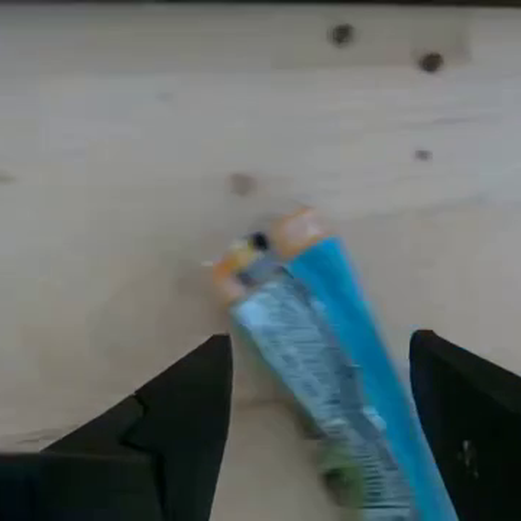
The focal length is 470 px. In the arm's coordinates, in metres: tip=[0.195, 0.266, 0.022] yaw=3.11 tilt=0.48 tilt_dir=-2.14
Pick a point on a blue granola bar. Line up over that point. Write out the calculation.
Blue granola bar: at (316, 326)
Going straight down, the gripper lands at: (299, 341)
Offset right in the image ~ 0.005 m
Offset up in the image ~ 0.004 m
Image right, in the arm's axes = (cos(yaw), sin(yaw)) = (cos(3.11), sin(3.11)) = (-1.000, 0.032)
Image up, in the arm's axes = (-sin(yaw), cos(yaw)) = (-0.032, -1.000)
Move = offset right * image right + offset up * image up = 0.005 * (-1.000, 0.032) + 0.004 * (-0.032, -1.000) = (-0.005, -0.004) m
New position = tip + move = (0.195, 0.266) + (-0.005, -0.004) = (0.190, 0.262) m
Length of the move = sqrt((-0.005)**2 + (-0.004)**2) = 0.006 m
Already lined up (within 0.02 m)? 0.006 < 0.02, so yes
